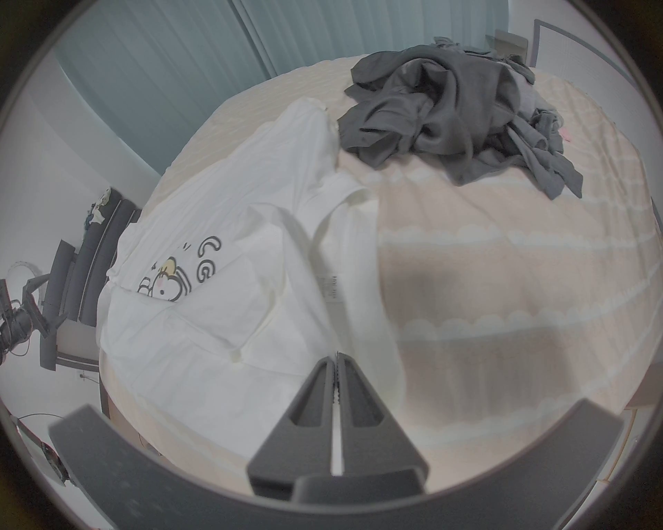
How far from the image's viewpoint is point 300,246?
0.14m

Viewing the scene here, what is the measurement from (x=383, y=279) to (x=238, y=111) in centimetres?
76.4

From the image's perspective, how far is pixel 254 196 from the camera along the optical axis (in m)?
0.21

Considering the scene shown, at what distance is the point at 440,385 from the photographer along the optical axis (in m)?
0.10

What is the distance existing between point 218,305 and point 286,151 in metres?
0.22

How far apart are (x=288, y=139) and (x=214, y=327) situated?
27.7cm

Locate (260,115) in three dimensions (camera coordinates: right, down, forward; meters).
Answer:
(-0.192, -0.405, 0.374)

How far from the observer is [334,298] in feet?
0.46

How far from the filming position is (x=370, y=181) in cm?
17.9

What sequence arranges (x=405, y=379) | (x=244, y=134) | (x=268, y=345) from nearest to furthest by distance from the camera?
(x=405, y=379) < (x=268, y=345) < (x=244, y=134)

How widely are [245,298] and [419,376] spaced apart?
0.509 feet

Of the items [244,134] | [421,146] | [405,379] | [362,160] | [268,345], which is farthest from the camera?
[244,134]

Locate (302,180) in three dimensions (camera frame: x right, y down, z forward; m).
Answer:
(-0.029, -0.085, 0.170)

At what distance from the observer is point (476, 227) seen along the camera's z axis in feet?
0.42

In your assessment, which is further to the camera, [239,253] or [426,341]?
[239,253]

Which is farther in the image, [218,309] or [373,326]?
[218,309]

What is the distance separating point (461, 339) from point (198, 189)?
0.43m

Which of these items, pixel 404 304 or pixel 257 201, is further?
pixel 257 201

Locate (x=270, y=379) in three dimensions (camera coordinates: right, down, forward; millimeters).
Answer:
(-46, 85, 117)

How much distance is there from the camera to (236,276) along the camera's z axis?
0.17 m

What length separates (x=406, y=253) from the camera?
0.455 feet

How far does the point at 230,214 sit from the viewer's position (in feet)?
0.68

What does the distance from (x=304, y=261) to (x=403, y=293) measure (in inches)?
3.03
